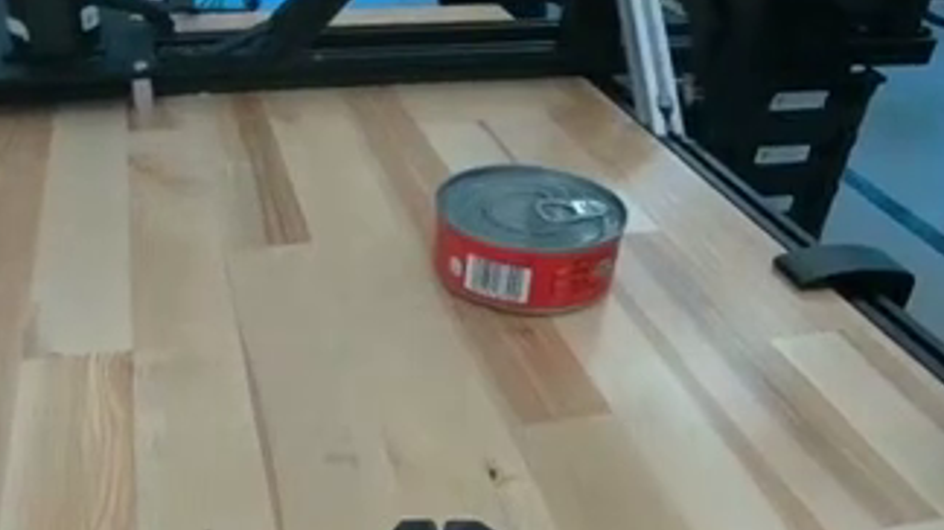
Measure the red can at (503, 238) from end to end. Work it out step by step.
Real size ≈ 7.7 cm
Opposite edges: (439, 235), (619, 245)
Size in the image = √((619 - 439)² + (245 - 235)²) = 180 px
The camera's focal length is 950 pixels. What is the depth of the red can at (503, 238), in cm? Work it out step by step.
Depth = focal length · real size / size in the image = 950 · 7.7 / 180 = 40.6 cm
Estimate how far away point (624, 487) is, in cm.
32.5
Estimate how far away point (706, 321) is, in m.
0.411
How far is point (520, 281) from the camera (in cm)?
39.8
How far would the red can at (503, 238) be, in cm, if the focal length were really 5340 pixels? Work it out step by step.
Depth = focal length · real size / size in the image = 5340 · 7.7 / 180 = 228.4 cm
